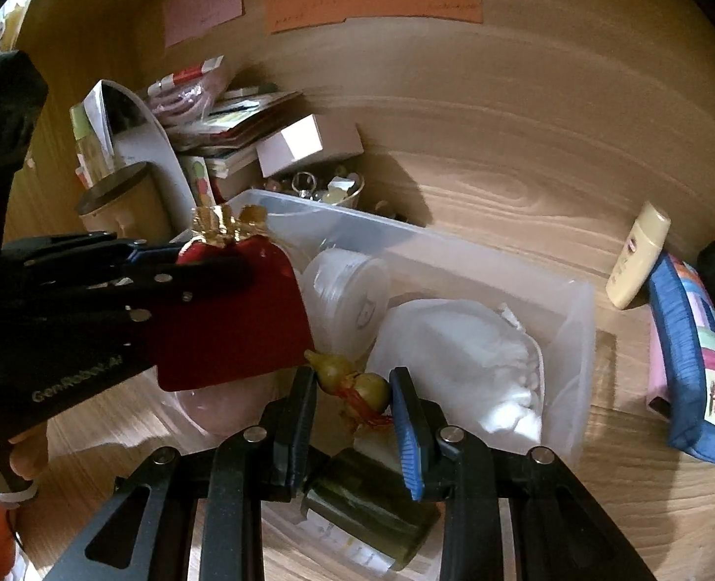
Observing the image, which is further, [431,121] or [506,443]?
[431,121]

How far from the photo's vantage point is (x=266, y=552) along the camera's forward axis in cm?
10.9

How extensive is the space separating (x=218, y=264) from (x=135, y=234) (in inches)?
6.16

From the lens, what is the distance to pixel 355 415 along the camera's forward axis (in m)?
0.110

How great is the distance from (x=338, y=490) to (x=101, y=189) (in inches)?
12.44

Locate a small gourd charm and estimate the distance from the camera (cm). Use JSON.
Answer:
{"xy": [355, 384], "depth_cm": 11.1}

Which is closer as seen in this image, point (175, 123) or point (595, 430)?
point (595, 430)

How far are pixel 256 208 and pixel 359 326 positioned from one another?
0.085 m

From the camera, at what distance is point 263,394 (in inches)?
5.66

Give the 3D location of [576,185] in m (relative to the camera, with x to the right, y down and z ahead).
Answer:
(0.196, -0.096, 0.209)

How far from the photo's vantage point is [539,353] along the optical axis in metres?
0.128

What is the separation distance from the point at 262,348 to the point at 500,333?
0.107 m

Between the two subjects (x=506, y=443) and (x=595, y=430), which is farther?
(x=595, y=430)

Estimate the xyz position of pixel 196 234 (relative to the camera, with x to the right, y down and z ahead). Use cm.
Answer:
(-7.7, -2.8, 13.0)

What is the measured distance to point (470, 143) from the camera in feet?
0.773

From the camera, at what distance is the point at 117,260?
0.118 m

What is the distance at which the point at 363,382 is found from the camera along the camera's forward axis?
0.364 feet

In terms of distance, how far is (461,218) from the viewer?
0.940 feet
